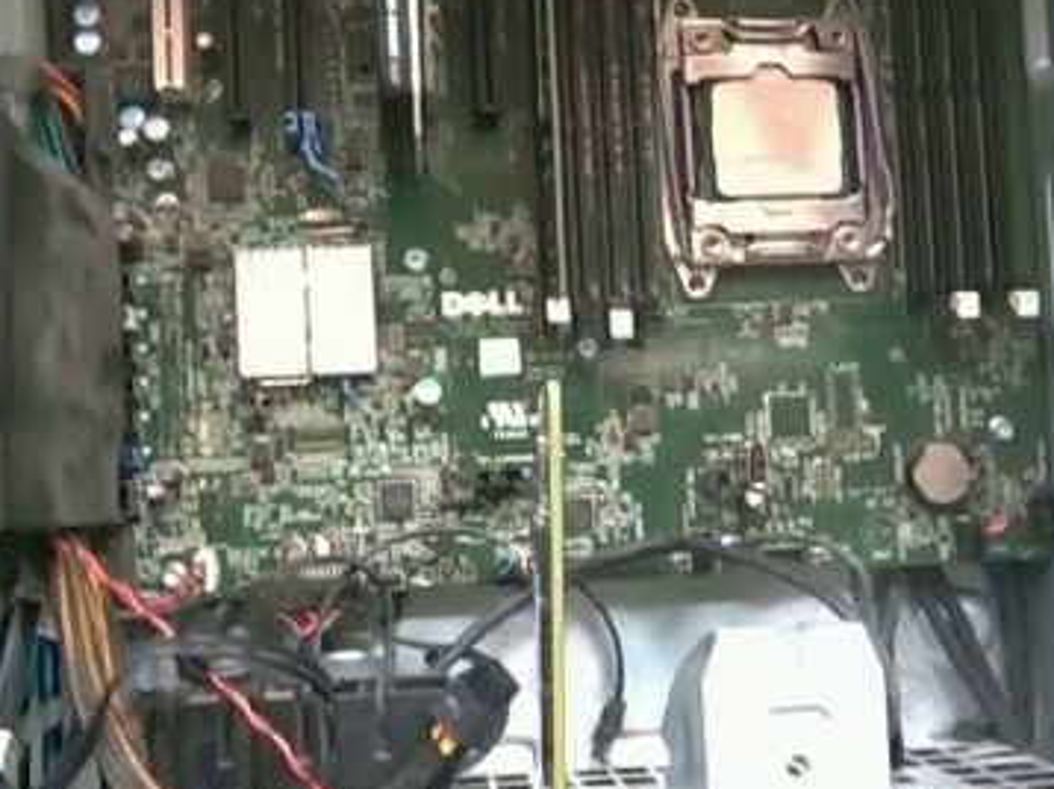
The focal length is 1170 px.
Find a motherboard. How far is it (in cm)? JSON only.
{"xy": [587, 63], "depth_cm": 38.9}
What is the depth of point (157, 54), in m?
0.368
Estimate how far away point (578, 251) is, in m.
0.385
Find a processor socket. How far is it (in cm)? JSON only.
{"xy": [775, 181], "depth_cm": 38.7}
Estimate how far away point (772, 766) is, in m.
0.304
